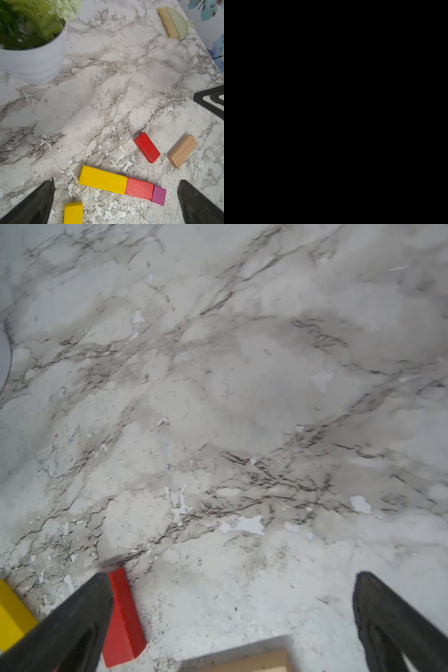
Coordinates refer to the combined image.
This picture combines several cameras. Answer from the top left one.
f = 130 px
Determine the lateral and vertical displacement of the end effector required to align it with the red bar at (x=139, y=188) in the gripper's own frame. (Unit: cm) Return JSON. Count right and up as positive. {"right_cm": 5.3, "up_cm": -15.1}
How should the TCP move, along its own three axes, to reach the magenta cube at (x=159, y=195) (cm)? Return JSON. Count right and up and forward as positive. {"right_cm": 9.6, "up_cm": -17.3, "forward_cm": 10.0}
how far is the yellow bar at (x=102, y=182) away from the gripper tips
(Unit: cm) Return JSON. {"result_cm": 15.6}
How far must you still advance to be level with the red bar at (x=139, y=188) (cm)? Return JSON. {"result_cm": 10.0}
